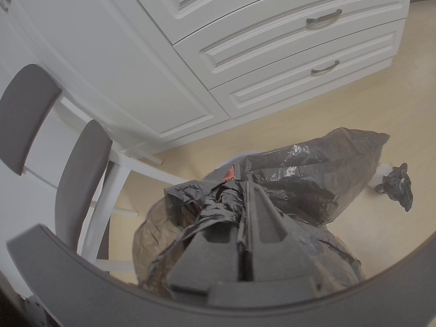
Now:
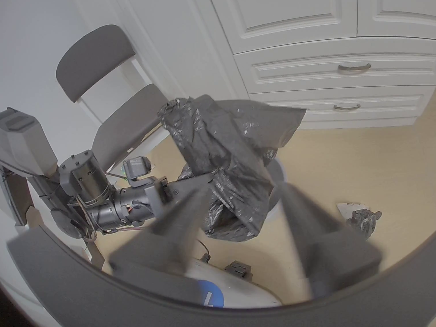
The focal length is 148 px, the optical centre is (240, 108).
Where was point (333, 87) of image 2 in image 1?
[306, 49]
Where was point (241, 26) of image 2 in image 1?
[171, 3]
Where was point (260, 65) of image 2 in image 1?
[211, 48]
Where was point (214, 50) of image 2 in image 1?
[147, 49]
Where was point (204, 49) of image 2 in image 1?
[135, 52]
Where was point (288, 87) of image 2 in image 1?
[254, 65]
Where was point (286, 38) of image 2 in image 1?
[233, 1]
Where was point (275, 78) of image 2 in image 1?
[235, 59]
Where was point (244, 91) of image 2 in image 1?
[203, 88]
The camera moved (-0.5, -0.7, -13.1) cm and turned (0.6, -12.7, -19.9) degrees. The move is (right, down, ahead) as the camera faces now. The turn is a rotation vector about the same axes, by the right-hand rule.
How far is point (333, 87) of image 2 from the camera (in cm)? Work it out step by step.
Same point in image 1: (306, 49)
Lens distortion: too large to triangulate
Depth ≈ 48.5 cm
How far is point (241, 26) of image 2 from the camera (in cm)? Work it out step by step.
Same point in image 1: (171, 3)
Lens distortion: too large to triangulate
Depth ≈ 42.4 cm
